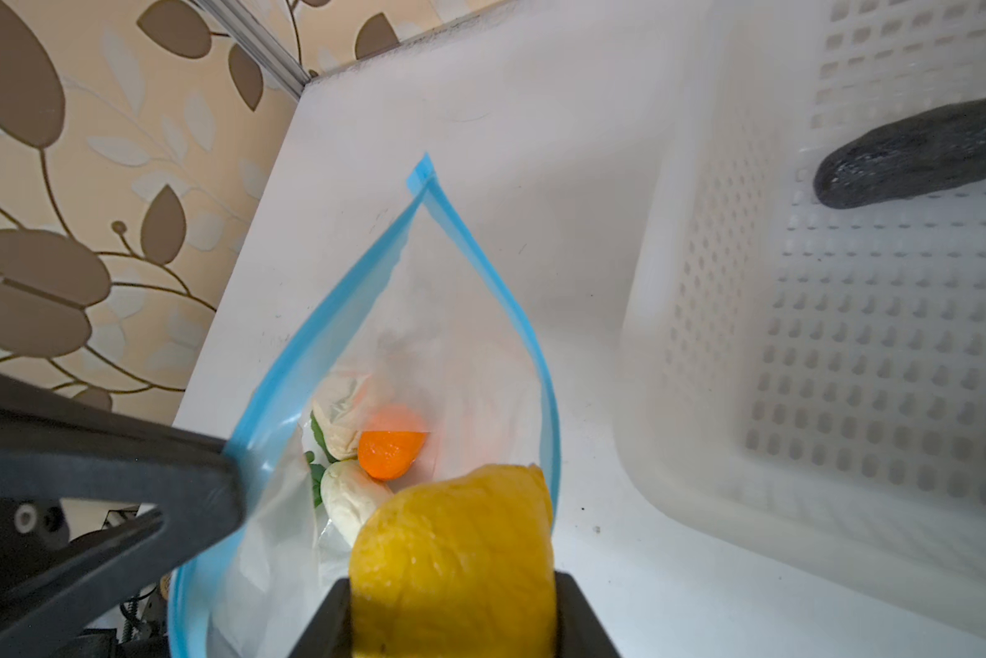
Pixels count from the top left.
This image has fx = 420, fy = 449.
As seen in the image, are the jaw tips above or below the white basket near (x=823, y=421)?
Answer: In the image, the jaw tips are below the white basket near (x=823, y=421).
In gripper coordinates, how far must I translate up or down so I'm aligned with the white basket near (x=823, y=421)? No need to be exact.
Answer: Go 4 centimeters down.
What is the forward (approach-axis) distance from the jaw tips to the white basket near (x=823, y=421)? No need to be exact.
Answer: Estimated 12 centimeters.
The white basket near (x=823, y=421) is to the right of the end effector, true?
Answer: Yes
